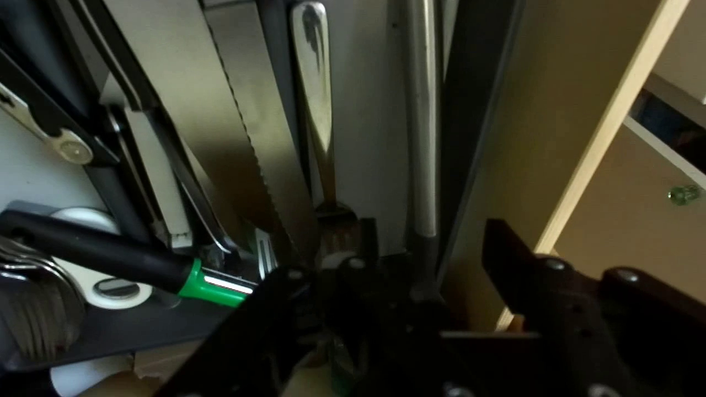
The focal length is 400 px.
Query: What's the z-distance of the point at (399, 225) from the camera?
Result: Depth: 13.2 in.
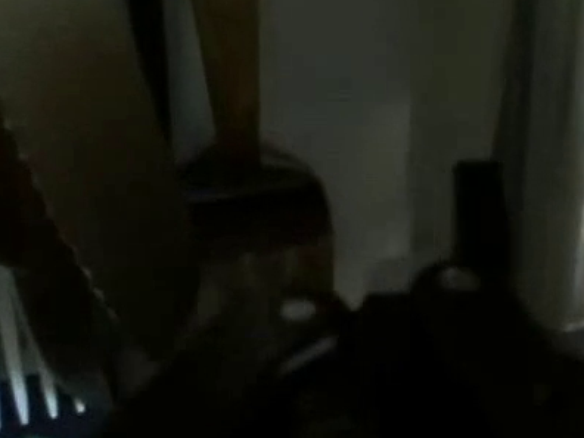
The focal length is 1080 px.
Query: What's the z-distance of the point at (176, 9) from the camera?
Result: Depth: 7.6 in.
